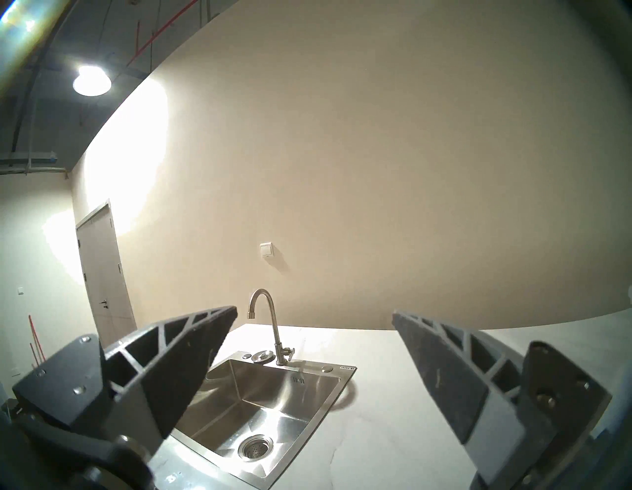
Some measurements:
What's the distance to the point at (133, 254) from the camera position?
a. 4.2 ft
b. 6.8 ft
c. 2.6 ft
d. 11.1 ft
b.
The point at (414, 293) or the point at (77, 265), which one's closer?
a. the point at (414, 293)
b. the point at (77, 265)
a.
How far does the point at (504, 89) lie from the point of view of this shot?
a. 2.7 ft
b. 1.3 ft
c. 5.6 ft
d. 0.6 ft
a.
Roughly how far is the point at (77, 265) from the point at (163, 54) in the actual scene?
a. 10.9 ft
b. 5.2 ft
a.
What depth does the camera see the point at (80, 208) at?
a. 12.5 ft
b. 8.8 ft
b.
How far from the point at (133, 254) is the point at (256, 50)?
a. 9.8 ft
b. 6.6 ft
b.
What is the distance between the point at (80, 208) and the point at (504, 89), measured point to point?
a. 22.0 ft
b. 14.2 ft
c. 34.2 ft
b.
